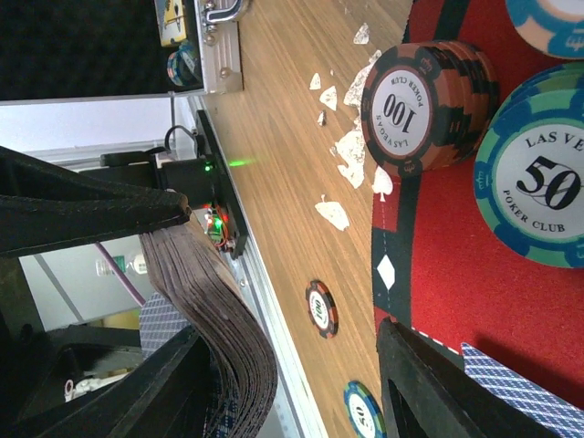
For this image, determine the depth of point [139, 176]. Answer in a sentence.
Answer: I'd say 384 millimeters.
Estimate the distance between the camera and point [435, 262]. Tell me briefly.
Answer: Estimated at 136 millimeters.
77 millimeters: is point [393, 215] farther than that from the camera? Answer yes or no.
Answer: Yes
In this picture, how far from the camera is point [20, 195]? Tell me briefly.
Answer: 119 millimeters.
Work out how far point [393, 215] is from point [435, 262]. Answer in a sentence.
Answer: I get 27 millimeters.
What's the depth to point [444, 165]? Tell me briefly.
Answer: Around 112 millimeters.
